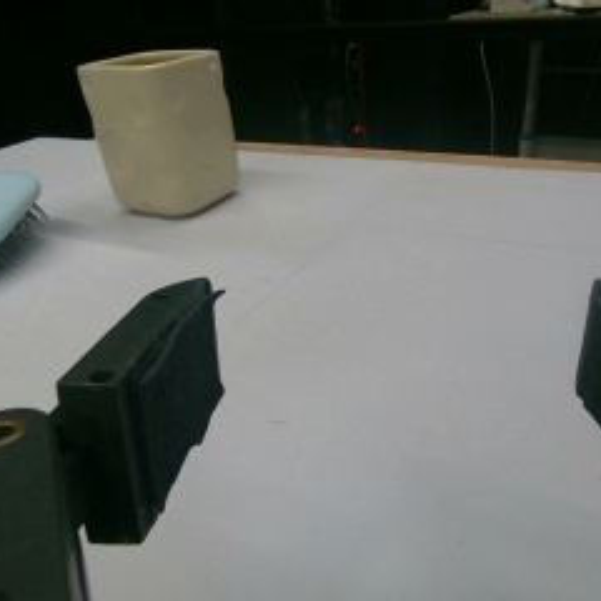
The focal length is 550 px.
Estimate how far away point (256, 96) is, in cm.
182.1
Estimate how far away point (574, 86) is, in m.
1.537
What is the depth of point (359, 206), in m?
0.405
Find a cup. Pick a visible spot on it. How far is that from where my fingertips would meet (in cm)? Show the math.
Where the fingertips would meet: pixel (397, 332), depth ≈ 11.2 cm
Cup: pixel (161, 128), depth ≈ 36.7 cm
Forward = object depth − fingertip depth = 36.7 − 11.2 = 25.5 cm
Right of the fingertips ≈ -14.0 cm
Down from the fingertips ≈ -12.2 cm
Straight-line distance = √(forward² + right² + down²) = √(25.5² + (-14.0)² + (-12.2)²) = 31.5 cm
